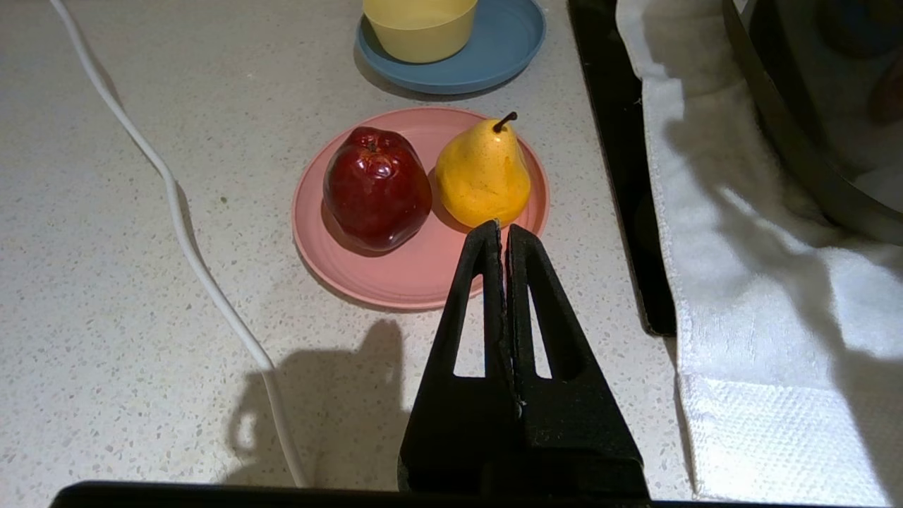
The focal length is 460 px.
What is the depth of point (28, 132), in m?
0.414
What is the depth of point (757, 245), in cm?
33.6
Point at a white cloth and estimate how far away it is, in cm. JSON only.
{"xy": [788, 286], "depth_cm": 31.0}
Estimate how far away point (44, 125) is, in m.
0.419
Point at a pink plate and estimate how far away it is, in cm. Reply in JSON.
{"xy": [399, 279], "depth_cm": 32.2}
